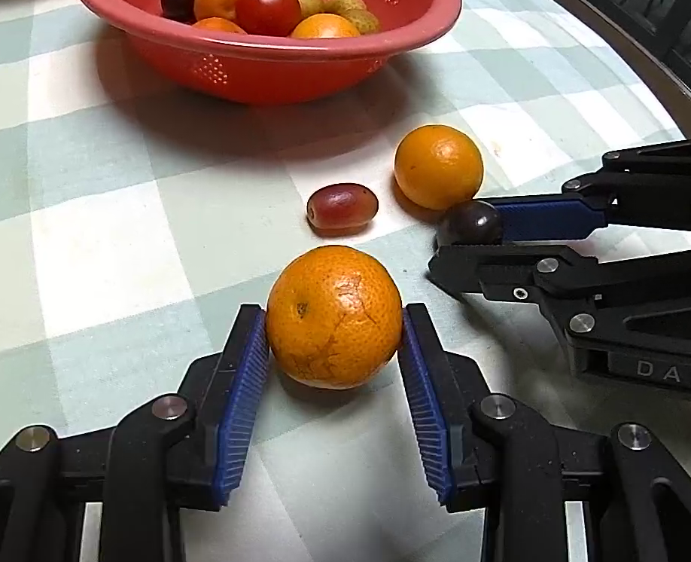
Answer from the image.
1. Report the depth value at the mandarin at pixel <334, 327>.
11.0 cm
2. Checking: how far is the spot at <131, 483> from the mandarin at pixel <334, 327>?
6.0 cm
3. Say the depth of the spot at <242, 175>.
18.3 cm
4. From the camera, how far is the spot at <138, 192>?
16.7 cm
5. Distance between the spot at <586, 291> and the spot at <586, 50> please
33.5 cm
